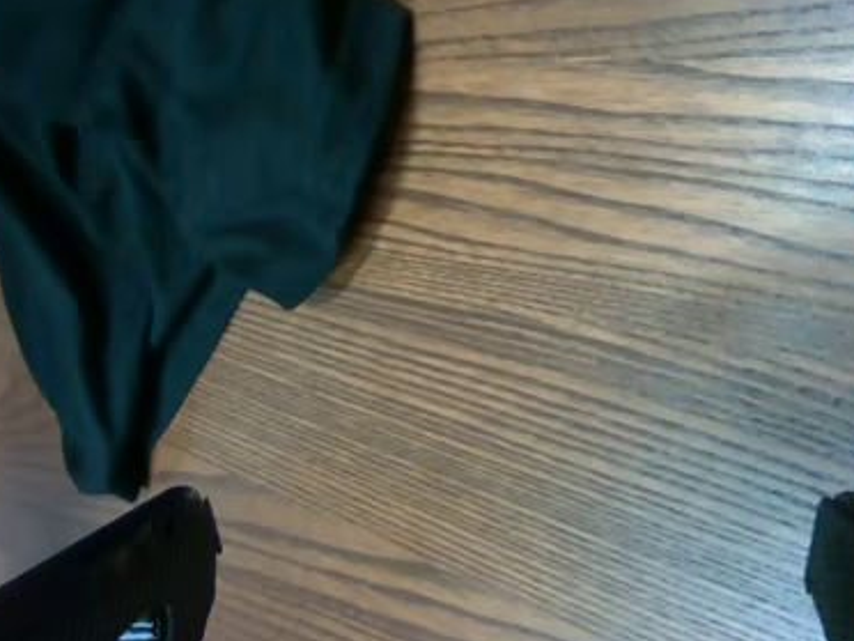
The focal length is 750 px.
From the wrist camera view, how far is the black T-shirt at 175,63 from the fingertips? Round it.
22cm
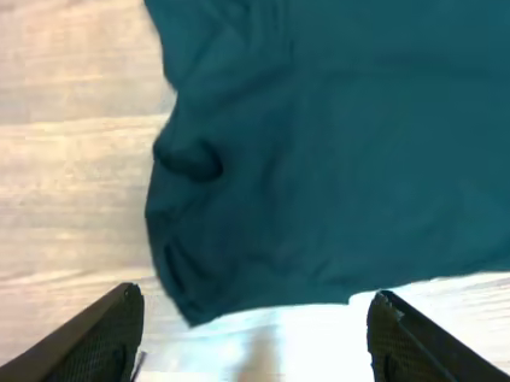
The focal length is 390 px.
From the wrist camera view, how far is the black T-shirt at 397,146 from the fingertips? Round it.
33cm
